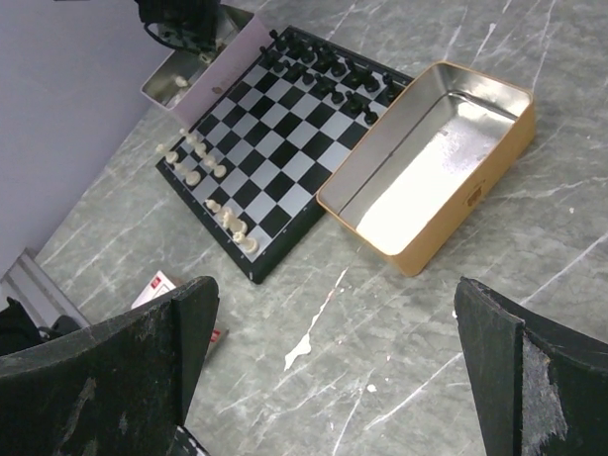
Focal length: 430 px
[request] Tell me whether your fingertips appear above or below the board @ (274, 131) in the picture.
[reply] In the picture, the fingertips are below the board @ (274, 131).
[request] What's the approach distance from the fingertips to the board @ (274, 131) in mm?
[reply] 358 mm along the approach axis.
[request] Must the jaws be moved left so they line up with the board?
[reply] yes
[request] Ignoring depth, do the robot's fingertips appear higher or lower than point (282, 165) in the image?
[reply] The robot's fingertips are lower in the image.
